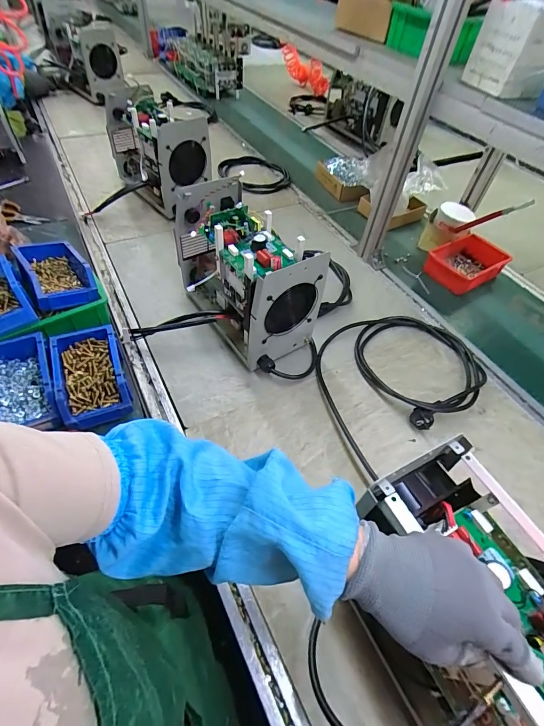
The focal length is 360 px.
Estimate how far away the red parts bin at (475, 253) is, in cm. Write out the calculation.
Edge pixels: (434, 281), (497, 247)
Actual size ~ 19.1 cm
Size in pixels = sqrt((497 - 434)**2 + (281 - 247)**2) = 72 px
Depth = focal length * actual size / size in pixels = 360 * 19.1 / 72 = 95.5 cm
